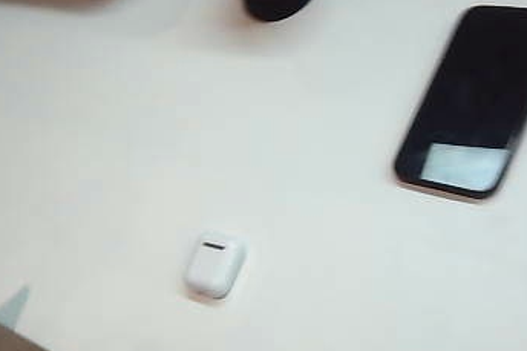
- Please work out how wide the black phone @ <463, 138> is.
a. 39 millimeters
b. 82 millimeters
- b
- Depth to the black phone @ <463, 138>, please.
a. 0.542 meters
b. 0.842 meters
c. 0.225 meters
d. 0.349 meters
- a
